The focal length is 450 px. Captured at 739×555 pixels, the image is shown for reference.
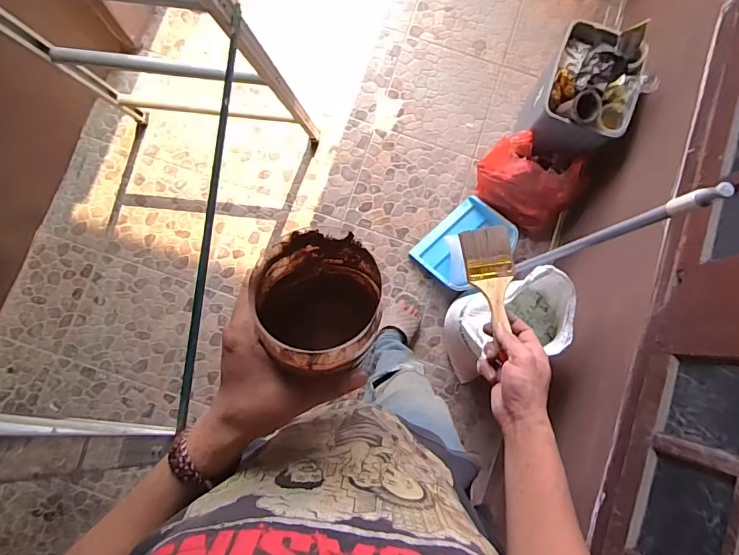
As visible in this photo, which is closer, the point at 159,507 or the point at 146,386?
the point at 159,507

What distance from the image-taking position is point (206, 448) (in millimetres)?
330

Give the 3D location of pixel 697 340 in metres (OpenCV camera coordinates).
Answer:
(0.558, 0.107, 0.776)

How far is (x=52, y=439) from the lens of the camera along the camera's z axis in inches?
14.83

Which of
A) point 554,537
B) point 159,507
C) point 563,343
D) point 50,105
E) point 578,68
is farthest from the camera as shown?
point 50,105

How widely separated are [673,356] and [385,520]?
753 mm

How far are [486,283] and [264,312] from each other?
0.307m

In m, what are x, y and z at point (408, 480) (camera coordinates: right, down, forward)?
(0.031, 0.161, 0.353)

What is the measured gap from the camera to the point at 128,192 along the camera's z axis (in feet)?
4.903

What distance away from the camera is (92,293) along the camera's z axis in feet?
4.864

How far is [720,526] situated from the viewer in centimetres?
64.3

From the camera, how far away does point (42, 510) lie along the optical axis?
1468 mm

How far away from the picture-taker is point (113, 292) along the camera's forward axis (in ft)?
4.758

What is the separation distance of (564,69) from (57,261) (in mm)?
1674

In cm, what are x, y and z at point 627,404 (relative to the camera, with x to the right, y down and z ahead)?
(51.1, 25.3, 89.8)

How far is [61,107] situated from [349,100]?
0.926 metres

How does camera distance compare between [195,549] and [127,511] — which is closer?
[195,549]

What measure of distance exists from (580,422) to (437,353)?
1.653ft

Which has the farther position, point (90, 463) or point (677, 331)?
point (677, 331)

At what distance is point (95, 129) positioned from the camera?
61.07 inches

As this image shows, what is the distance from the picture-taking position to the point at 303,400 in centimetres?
32.4

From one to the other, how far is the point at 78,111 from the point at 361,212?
1.012 meters

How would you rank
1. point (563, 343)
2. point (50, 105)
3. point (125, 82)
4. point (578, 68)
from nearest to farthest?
point (563, 343)
point (578, 68)
point (50, 105)
point (125, 82)
